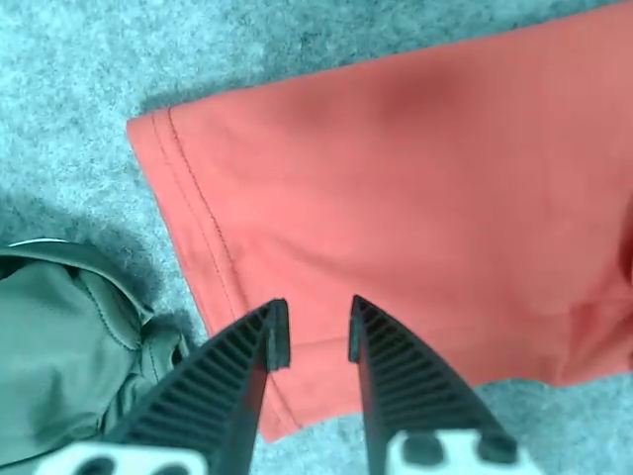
What's the camera depth reading for the spot at (302, 57)? Answer in centimetres. Answer in JSON. -> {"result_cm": 17.4}
Is the spot at (355, 452) further back in the scene than the spot at (472, 200)? Answer in JSON. -> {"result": true}
Say which is more distant from the camera: the spot at (587, 276) or the spot at (542, 449). Answer in JSON. -> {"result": "spot at (542, 449)"}
